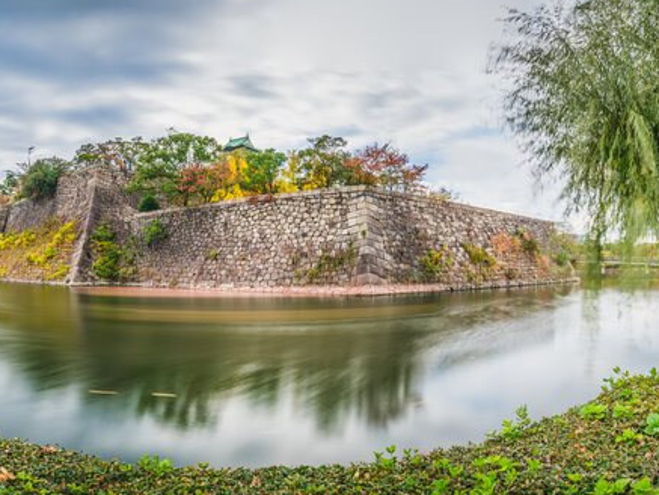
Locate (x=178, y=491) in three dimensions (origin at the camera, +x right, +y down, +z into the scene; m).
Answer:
(-0.96, 1.54, 3.09)

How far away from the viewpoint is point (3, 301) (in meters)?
18.0

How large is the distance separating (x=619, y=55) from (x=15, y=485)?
596cm

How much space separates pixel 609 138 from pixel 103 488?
5.10 meters

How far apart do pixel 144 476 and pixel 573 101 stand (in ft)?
16.0

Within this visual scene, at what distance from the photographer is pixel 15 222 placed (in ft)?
120

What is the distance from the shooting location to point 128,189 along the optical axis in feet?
89.2

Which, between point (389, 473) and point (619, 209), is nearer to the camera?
point (389, 473)

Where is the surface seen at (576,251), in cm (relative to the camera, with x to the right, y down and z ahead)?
(257, 4, 545)

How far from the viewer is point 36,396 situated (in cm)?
592

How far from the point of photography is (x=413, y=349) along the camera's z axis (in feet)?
29.3

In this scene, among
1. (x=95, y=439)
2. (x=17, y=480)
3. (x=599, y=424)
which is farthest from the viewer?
(x=95, y=439)

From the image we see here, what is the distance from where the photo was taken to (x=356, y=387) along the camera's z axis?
6431 mm

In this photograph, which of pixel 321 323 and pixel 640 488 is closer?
pixel 640 488

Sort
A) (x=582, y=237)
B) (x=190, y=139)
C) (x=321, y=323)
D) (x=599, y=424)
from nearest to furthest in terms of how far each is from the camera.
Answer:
(x=599, y=424) → (x=582, y=237) → (x=321, y=323) → (x=190, y=139)

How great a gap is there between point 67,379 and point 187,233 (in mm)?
18231

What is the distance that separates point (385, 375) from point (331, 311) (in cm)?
647

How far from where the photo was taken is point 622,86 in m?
4.69

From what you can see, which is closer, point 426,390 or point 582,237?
point 582,237

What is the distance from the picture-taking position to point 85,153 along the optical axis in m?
34.5

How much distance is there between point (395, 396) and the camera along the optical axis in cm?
612

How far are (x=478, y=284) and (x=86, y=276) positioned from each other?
20.8 m

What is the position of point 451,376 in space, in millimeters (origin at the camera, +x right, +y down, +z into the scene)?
(1705, 1819, 7197)
